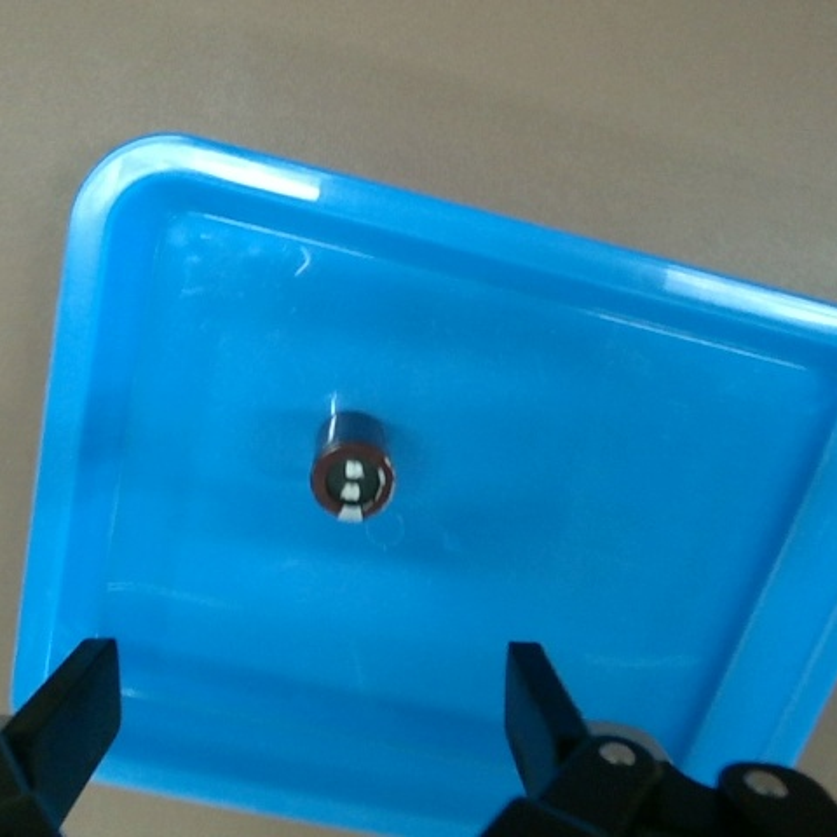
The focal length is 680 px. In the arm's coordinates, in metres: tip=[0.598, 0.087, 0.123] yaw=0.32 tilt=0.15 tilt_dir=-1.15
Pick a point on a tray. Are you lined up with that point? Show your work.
Tray: pixel (140, 192)
Going straight down, the gripper lands at: (325, 503)
Gap right in the image ≈ -0.059 m
Gap up in the image ≈ 0.125 m
Image right, in the arm's axes = (cos(yaw), sin(yaw)) = (cos(0.32), sin(0.32)) = (0.949, 0.315)
Image up, in the arm's axes = (-sin(yaw), cos(yaw)) = (-0.315, 0.949)
Move = gap right · image right + gap up · image up = -0.059 · (0.949, 0.315) + 0.125 · (-0.315, 0.949) = (-0.095, 0.100) m
Target = tip + move = (0.598, 0.087) + (-0.095, 0.100) = (0.503, 0.187) m
Length of the move = √((-0.095)² + 0.100²) = 0.138 m
Lined up (within 0.02 m)? 0.138 ≥ 0.02, so no
